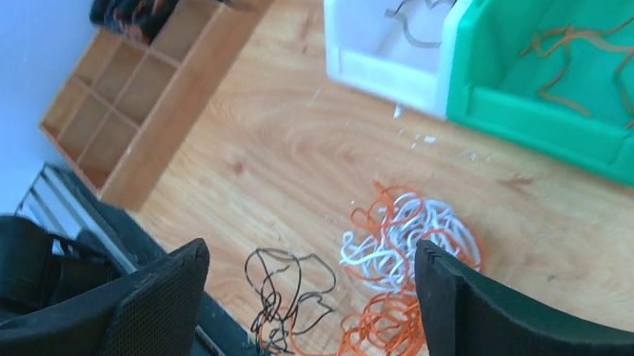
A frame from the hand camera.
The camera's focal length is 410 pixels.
Q1. Quick one: is the white bin at pixel (398, 69) leftward of the tool tip? Answer in JSON.
A1. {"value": false}

Q2. How far in the gripper's pointing direction does the white bin at pixel (398, 69) lie beyond the fingertips in centimetres? Answer in JSON.
A2. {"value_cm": 18.6}

